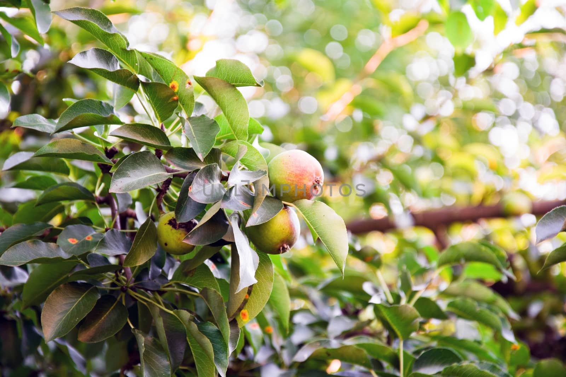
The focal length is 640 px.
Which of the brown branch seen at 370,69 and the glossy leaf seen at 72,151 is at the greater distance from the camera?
My answer is the brown branch.
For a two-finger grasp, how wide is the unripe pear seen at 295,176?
Best guess: 2 inches.
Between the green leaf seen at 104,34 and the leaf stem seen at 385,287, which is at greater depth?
My answer is the leaf stem.
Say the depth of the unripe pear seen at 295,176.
Close to 22 inches.
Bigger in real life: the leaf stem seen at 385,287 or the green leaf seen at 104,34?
The green leaf is physically larger.
